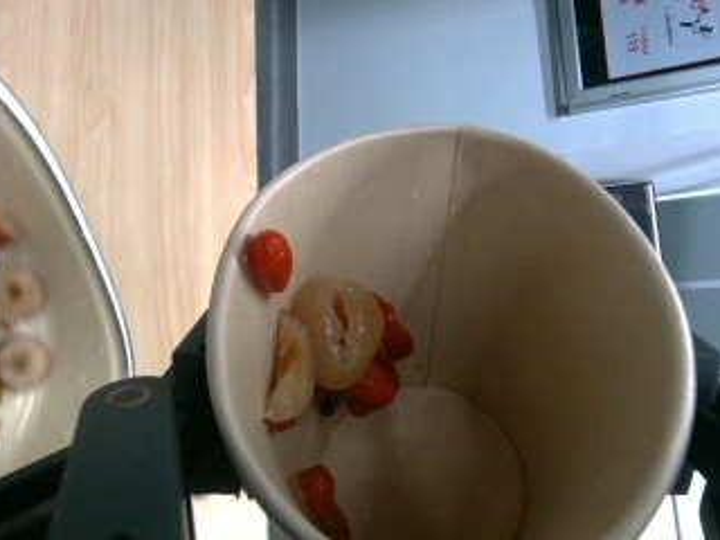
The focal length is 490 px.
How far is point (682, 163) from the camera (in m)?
1.51
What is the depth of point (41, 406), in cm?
15.9
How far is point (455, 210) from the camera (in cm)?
11.7
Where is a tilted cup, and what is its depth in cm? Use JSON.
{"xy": [446, 338], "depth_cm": 14.8}
